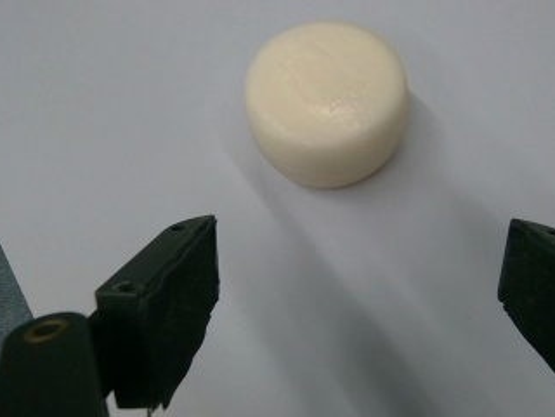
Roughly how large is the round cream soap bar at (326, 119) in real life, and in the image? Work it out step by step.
True span ≈ 6.8 cm
Edges: (326, 23), (326, 188)
Span in the image = 188 - 23 = 165 px
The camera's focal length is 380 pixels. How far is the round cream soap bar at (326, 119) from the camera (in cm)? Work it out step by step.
Depth = focal length * true span / span in the image = 380 * 6.8 / 165 = 15.7 cm
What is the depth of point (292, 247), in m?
0.158
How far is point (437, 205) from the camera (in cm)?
16.0
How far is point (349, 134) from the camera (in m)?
0.139
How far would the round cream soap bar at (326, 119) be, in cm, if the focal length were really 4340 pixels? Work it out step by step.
Depth = focal length * true span / span in the image = 4340 * 6.8 / 165 = 178.9 cm
